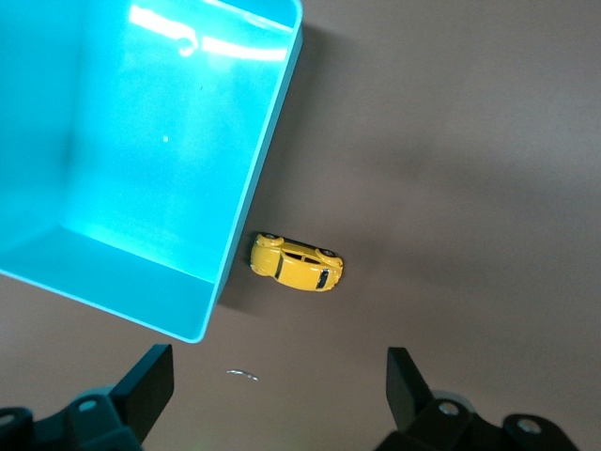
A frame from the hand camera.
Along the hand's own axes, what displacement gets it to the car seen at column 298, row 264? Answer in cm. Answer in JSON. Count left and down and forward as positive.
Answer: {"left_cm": -0.4, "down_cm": -0.3, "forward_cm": 23.5}
